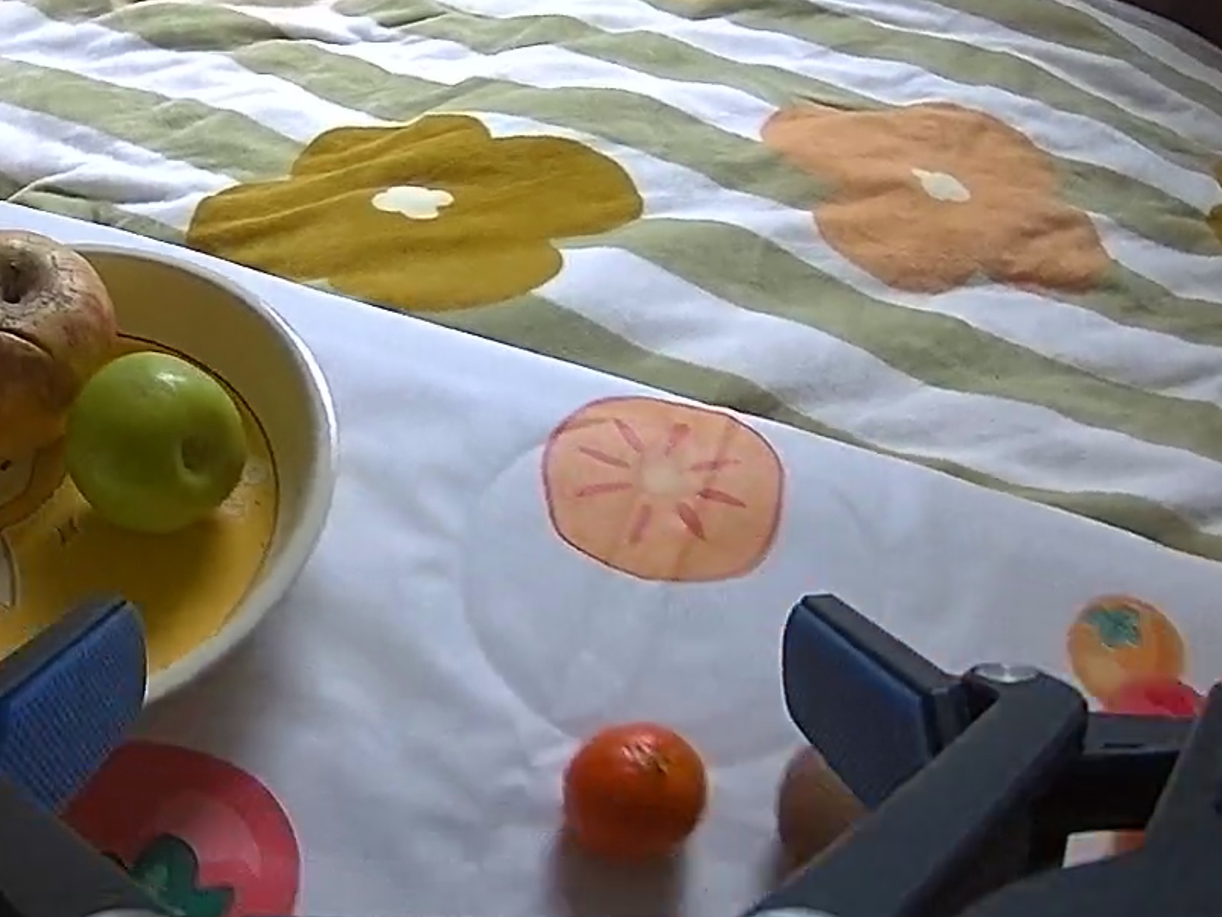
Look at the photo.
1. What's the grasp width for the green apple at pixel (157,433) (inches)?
2.1 in.
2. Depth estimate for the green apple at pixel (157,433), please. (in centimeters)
31.4 cm.
